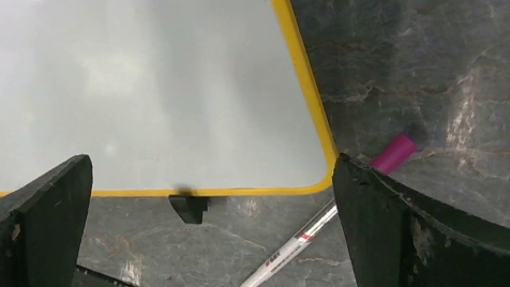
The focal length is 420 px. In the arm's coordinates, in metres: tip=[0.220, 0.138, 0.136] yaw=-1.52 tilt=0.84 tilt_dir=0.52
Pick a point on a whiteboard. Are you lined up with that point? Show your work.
Whiteboard: pixel (90, 6)
Going straight down, the gripper lands at: (276, 131)
Offset right in the picture ≈ -0.074 m
Offset up in the picture ≈ 0.061 m
Picture right, in the arm's axes = (cos(yaw), sin(yaw)) = (cos(-1.52), sin(-1.52)) = (0.051, -0.999)
Picture up, in the arm's axes = (-sin(yaw), cos(yaw)) = (0.999, 0.051)
Move = offset right × picture right + offset up × picture up = -0.074 × (0.051, -0.999) + 0.061 × (0.999, 0.051) = (0.057, 0.077) m
Target = tip + move = (0.220, 0.138) + (0.057, 0.077) = (0.277, 0.215) m
Distance to move = √(0.057² + 0.077²) = 0.096 m
Lined up (within 0.02 m)? 0.096 ≥ 0.02, so no
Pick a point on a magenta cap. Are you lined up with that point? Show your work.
Magenta cap: pixel (403, 147)
Going straight down, the gripper lands at: (276, 131)
Offset right in the picture ≈ 0.059 m
Offset up in the picture ≈ -0.011 m
Picture right, in the arm's axes = (cos(yaw), sin(yaw)) = (cos(-1.52), sin(-1.52)) = (0.051, -0.999)
Picture up, in the arm's axes = (-sin(yaw), cos(yaw)) = (0.999, 0.051)
Move = offset right × picture right + offset up × picture up = 0.059 × (0.051, -0.999) + (-0.011) × (0.999, 0.051) = (-0.008, -0.060) m
Target = tip + move = (0.220, 0.138) + (-0.008, -0.060) = (0.212, 0.078) m
Distance to move = √((-0.008)² + (-0.060)²) = 0.061 m
Lined up (within 0.02 m)? 0.061 ≥ 0.02, so no
